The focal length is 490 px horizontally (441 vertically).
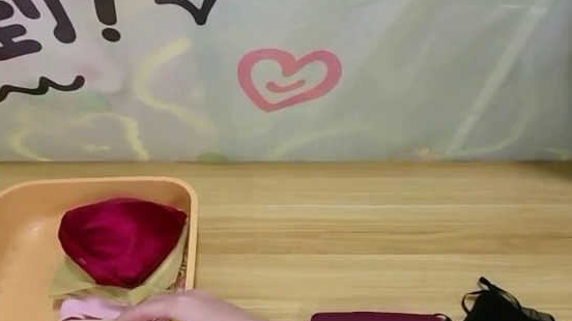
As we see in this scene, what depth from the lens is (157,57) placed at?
1.835 ft

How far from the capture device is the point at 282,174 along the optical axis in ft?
2.33

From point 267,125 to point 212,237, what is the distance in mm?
183

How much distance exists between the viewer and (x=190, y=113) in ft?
2.09

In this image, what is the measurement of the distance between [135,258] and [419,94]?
405 mm

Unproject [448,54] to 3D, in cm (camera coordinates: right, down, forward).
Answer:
(18.6, -13.3, 57.2)

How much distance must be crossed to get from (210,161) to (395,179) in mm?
274

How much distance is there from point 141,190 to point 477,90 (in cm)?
44.2

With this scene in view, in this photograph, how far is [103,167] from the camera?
28.40 inches

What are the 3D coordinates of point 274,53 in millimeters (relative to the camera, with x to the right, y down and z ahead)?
(-13, -131, 555)

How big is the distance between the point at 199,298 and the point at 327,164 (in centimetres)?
38.7

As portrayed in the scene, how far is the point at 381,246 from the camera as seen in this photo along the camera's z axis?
59.1cm

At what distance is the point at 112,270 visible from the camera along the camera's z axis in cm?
47.3

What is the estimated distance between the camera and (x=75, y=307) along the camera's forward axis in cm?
50.4

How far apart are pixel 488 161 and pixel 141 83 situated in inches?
20.02

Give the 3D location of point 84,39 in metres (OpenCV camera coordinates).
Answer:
(-0.216, -0.142, 0.528)

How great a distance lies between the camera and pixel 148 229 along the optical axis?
523 mm

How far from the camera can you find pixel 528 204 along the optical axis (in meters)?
0.66
